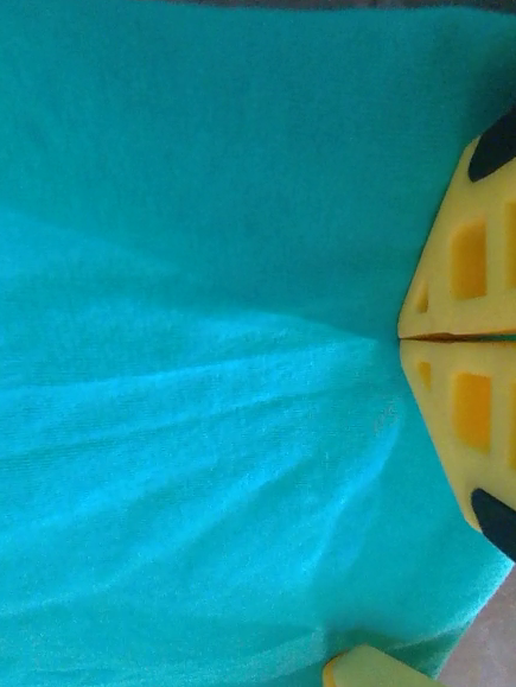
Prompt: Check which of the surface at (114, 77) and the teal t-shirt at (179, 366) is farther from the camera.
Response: teal t-shirt at (179, 366)

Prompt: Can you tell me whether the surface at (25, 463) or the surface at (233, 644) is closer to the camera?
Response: surface at (25, 463)

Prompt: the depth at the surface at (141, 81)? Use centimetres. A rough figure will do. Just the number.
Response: 6

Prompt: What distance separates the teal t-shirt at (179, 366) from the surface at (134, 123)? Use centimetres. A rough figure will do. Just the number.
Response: 4

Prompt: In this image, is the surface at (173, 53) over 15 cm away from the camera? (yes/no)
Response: No.

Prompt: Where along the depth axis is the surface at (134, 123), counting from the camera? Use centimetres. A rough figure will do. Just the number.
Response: 7

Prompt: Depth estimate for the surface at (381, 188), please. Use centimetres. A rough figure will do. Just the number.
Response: 8

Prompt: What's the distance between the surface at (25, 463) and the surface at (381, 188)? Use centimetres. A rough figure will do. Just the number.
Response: 9

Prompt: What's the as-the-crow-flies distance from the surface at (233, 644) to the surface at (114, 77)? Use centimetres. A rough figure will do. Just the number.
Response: 16

